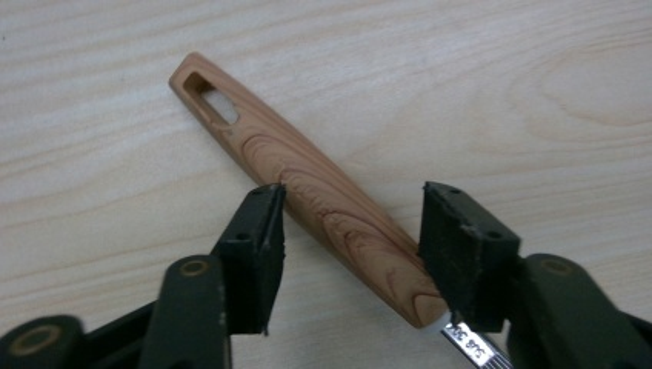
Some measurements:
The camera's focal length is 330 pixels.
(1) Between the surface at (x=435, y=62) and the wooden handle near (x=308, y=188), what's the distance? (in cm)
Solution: It's about 6.9 centimetres.
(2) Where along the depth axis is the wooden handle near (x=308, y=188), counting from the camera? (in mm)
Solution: Approximately 103 millimetres.
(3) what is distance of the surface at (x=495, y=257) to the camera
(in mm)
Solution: Approximately 68 millimetres.
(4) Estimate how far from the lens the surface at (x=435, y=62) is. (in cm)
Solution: It's 12.4 centimetres away.
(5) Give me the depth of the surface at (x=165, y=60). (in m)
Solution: Estimated at 0.121 metres.
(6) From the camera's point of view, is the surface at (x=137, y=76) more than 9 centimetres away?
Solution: yes
